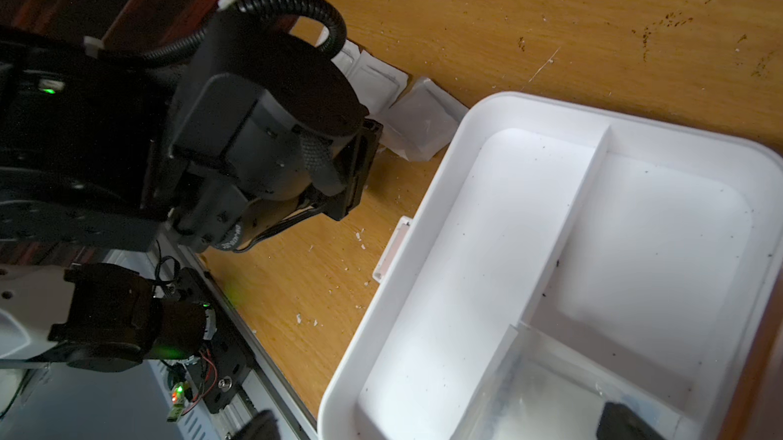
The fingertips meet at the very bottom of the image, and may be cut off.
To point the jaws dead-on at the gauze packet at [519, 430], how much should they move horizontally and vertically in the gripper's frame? right: 1.6 inches, down: 2.5 inches
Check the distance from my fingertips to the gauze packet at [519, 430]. 3.4 inches
